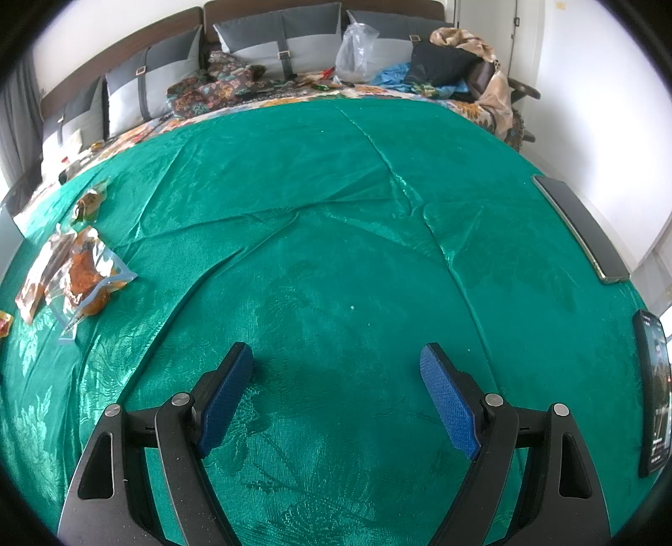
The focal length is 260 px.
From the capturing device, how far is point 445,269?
0.502 ft

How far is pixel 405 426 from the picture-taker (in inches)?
3.86

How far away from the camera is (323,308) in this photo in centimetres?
13.7

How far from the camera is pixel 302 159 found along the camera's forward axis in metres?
0.24

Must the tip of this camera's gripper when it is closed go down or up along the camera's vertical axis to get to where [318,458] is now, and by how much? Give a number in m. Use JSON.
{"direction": "down", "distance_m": 0.040}

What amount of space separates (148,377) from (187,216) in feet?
0.46

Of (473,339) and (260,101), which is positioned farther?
(260,101)

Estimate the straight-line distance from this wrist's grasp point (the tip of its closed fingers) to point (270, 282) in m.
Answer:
0.06

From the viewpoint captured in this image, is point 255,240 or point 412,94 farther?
point 412,94

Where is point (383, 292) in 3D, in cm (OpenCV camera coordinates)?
(2.8, 0.8, 14.3)

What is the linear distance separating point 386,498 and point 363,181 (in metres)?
0.22

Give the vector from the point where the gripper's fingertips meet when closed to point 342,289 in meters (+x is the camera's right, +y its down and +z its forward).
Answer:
(0.004, -0.031, 0.016)

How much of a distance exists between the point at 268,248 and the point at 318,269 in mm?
39

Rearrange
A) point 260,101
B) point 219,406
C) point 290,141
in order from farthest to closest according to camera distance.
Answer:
point 260,101
point 290,141
point 219,406

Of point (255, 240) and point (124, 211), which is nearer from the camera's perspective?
point (255, 240)

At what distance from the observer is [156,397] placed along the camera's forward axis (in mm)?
103

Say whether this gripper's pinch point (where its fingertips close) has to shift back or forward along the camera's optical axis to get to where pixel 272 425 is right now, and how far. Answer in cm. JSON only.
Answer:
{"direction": "back", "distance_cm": 2.9}

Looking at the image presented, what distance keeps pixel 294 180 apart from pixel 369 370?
0.17m

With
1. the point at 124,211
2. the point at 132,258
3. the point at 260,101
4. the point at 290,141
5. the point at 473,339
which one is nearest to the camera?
the point at 473,339

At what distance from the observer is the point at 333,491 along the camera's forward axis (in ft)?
0.27

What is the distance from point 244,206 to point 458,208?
0.18 meters

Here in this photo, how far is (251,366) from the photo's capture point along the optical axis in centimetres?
11.2

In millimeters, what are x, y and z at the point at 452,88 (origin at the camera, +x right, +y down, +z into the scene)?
(497, -786, 774)

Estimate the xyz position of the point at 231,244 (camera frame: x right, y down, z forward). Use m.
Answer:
(-0.070, -0.023, 0.169)

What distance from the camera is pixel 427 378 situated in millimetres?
102

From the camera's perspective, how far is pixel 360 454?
0.301 ft

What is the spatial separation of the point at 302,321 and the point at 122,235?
8.08 inches
